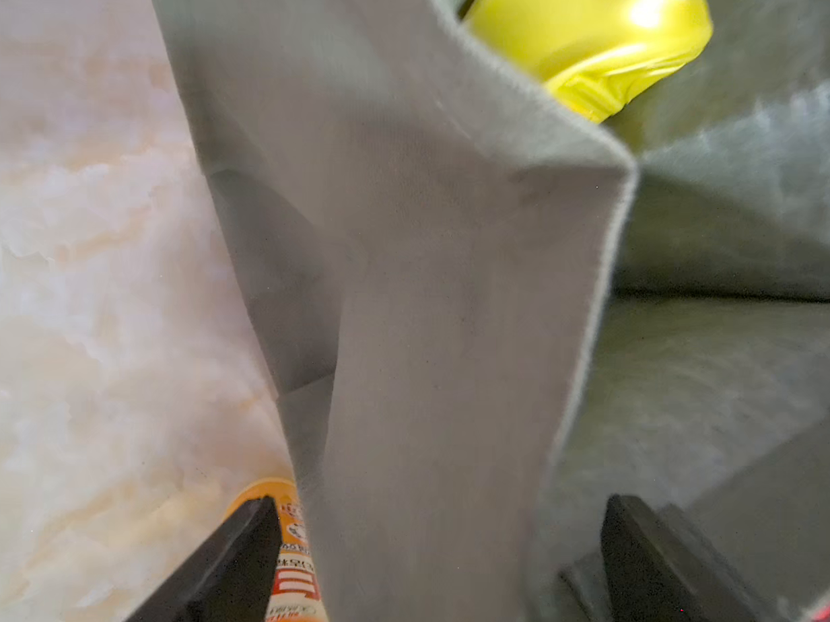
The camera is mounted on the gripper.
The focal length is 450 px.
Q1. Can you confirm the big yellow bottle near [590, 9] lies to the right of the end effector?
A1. Yes.

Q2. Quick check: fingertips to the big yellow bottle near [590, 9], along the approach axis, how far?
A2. 15 cm.

